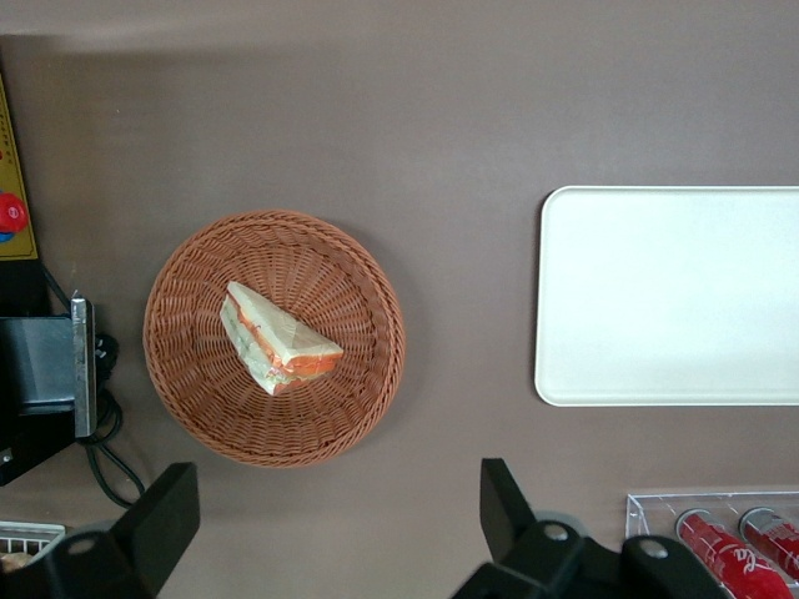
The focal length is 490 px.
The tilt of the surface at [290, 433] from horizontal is 50 deg.
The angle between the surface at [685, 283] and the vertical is 90 deg.
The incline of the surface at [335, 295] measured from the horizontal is 2 deg.
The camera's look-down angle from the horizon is 83 deg.
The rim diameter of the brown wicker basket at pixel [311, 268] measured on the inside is 275 millimetres.
